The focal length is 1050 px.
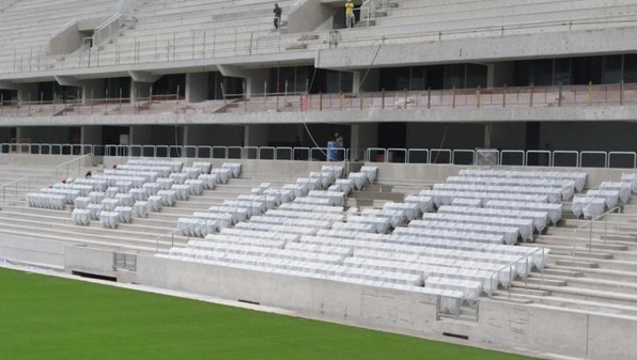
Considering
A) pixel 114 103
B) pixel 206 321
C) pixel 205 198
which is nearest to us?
pixel 206 321

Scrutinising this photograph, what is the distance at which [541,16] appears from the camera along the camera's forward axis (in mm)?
30043

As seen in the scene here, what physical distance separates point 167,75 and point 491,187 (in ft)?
71.4

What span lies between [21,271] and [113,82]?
790 inches

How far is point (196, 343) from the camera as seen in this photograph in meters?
17.2

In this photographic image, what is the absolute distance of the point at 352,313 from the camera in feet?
68.5

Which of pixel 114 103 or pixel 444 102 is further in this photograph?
pixel 114 103

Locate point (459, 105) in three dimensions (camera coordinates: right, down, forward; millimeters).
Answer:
(3900, -2076, 29266)

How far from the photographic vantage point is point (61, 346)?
16329 mm

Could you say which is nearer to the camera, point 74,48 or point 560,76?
point 560,76

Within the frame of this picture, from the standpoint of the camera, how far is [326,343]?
57.3ft

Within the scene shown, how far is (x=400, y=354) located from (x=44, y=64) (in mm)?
35076

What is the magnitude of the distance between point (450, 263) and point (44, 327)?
8281 millimetres

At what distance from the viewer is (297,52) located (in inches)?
1407

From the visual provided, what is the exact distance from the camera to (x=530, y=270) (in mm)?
20687

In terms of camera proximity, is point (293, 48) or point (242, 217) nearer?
point (242, 217)

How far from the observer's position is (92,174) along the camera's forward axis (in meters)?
38.6

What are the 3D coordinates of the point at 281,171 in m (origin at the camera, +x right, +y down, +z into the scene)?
(-1.15, -0.27, 32.84)

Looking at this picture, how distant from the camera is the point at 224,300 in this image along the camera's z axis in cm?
2347

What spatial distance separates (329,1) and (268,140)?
18.7ft

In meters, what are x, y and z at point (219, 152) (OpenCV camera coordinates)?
(-3.82, -1.07, 40.74)

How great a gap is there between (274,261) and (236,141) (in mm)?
17399

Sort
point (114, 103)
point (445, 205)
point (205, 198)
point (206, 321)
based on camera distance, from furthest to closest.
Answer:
point (114, 103) > point (205, 198) > point (445, 205) > point (206, 321)
